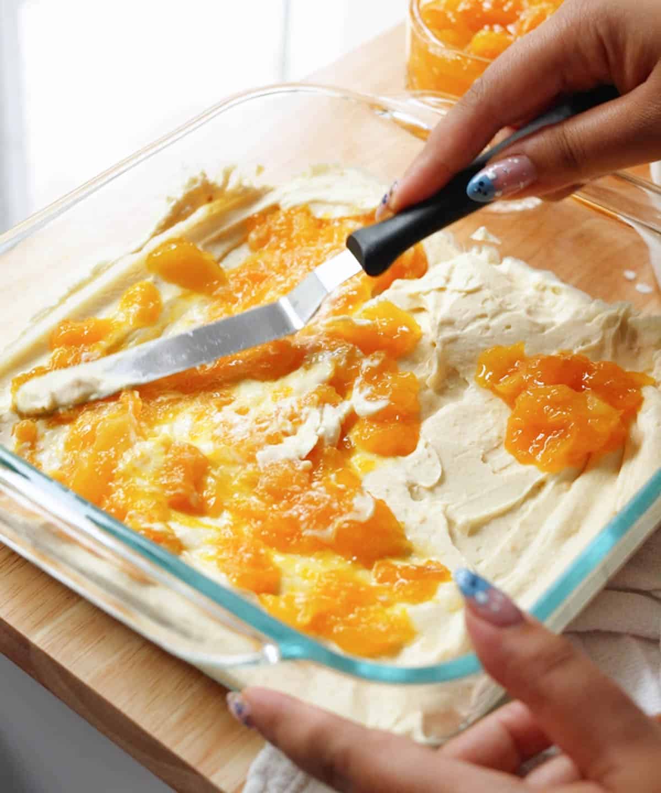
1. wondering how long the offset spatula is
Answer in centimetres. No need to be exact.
approx. 22 cm
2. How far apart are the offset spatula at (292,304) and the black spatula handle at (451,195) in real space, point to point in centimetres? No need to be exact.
approx. 6 cm
